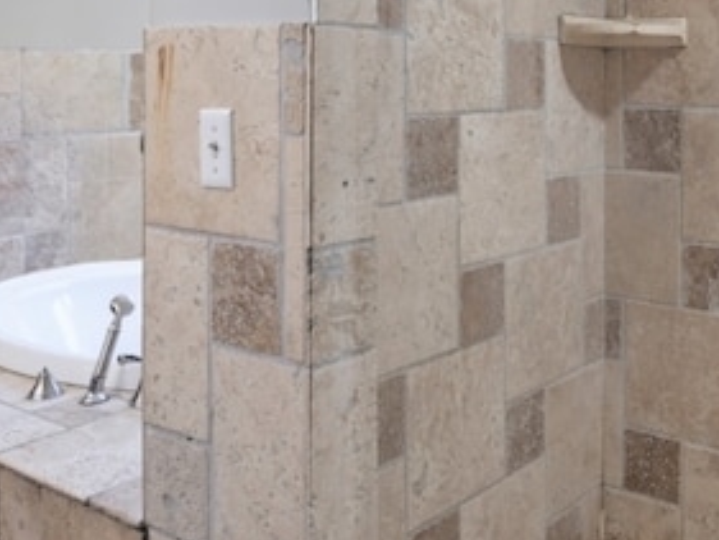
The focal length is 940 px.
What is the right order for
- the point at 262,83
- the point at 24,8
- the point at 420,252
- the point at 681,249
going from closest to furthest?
1. the point at 262,83
2. the point at 420,252
3. the point at 681,249
4. the point at 24,8

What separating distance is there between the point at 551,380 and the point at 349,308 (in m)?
0.93

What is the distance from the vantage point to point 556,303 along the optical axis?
216cm

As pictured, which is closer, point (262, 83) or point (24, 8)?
point (262, 83)

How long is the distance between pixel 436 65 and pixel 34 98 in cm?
199

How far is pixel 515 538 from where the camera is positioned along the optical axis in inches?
83.4

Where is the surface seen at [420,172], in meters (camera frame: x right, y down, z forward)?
(0.12, -0.19, 1.78)

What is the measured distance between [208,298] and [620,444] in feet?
4.21

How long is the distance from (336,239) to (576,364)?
1087 millimetres

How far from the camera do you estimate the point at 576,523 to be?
2.31m

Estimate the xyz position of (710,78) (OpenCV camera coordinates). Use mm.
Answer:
(803, -437, 2044)

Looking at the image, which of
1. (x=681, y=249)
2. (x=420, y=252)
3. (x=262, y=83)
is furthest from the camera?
(x=681, y=249)

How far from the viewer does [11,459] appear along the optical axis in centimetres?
184

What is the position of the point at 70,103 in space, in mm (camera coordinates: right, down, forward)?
(-1001, -592, 3424)

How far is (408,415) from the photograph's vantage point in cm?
183

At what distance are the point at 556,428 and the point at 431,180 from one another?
74 cm

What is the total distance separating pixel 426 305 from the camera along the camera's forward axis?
72.1 inches

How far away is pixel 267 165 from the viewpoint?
136cm

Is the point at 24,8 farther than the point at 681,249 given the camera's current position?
Yes

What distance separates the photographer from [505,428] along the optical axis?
2.05m

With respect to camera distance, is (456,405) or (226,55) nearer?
(226,55)

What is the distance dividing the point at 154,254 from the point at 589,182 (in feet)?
3.64

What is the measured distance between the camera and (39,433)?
1976 millimetres
